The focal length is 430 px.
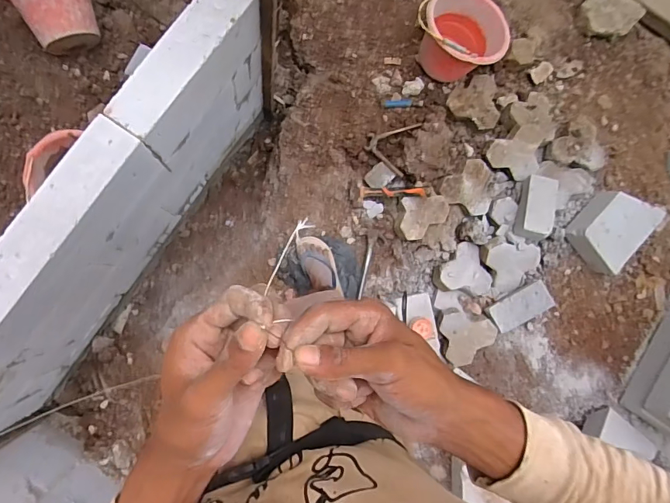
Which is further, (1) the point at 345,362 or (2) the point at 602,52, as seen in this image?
(2) the point at 602,52

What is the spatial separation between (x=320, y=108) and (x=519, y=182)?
754mm

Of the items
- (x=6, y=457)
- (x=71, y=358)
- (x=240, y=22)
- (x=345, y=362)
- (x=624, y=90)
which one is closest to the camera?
(x=345, y=362)

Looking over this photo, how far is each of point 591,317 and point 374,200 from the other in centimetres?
84.1

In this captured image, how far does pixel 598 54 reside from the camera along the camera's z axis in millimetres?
1687

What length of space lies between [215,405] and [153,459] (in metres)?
0.069

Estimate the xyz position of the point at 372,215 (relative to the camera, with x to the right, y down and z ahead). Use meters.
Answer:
(0.131, -0.125, 1.505)

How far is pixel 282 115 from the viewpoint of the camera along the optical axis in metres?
1.669

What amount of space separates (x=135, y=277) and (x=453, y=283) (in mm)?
1099

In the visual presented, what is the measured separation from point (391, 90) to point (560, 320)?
3.233 ft

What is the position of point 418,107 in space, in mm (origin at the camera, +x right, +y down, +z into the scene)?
(298, -514, 1547)

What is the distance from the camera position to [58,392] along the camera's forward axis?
4.760ft

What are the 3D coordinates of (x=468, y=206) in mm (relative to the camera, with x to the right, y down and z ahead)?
(462, -157, 1495)

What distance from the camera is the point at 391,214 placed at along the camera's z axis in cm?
148.6

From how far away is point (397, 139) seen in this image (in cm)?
150.9

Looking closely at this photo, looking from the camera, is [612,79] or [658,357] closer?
[658,357]

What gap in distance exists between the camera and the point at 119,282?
1.392 metres

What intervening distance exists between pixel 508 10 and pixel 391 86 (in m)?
0.716

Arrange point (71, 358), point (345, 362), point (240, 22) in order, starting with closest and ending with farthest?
point (345, 362), point (240, 22), point (71, 358)

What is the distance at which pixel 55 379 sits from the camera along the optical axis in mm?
1385

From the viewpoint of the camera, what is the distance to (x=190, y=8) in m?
0.934

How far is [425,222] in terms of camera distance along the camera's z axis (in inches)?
56.72

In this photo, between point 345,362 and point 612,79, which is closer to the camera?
point 345,362
